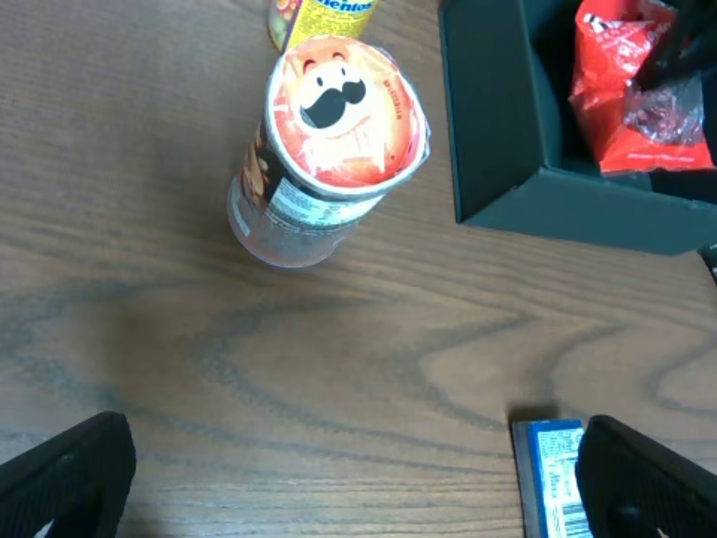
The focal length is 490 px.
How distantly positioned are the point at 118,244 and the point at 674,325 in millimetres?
392

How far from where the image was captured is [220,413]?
0.236m

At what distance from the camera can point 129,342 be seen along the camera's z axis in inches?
9.01

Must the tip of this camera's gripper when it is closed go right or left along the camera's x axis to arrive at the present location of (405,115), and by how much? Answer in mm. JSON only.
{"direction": "right", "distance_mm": 22}

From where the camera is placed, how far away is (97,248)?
23.5cm

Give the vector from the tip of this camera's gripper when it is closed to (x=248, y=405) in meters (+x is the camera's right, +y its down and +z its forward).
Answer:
(-0.053, 0.035, 0.146)

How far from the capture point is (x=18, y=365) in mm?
209

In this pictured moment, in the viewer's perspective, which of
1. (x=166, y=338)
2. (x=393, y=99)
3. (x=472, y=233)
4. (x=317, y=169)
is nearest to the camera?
(x=317, y=169)

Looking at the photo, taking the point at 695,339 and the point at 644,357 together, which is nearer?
the point at 644,357

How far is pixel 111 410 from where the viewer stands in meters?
0.218

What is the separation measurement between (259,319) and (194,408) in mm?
54

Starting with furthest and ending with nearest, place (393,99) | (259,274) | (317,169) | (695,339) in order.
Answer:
1. (695,339)
2. (259,274)
3. (393,99)
4. (317,169)

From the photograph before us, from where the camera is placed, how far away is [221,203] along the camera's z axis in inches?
10.44

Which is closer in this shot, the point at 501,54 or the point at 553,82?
the point at 501,54

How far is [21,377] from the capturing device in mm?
208

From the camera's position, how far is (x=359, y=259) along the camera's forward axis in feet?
0.944

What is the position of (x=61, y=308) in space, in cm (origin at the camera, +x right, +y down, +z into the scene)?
(-13.8, 1.8, 22.2)

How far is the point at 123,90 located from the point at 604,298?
34.3 cm

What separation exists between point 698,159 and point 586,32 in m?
0.119

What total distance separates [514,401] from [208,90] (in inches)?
10.34

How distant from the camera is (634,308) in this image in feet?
1.193

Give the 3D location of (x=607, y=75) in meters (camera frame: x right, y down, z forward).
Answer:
(0.170, -0.132, 0.332)

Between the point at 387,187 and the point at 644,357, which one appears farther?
the point at 644,357

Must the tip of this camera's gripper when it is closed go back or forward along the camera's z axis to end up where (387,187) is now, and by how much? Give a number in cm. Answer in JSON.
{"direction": "forward", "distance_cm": 9.4}

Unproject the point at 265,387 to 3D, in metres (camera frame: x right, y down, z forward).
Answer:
(-0.048, 0.061, 0.247)

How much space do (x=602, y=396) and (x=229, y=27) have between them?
0.342 metres

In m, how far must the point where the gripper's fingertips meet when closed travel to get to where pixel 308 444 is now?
0.164
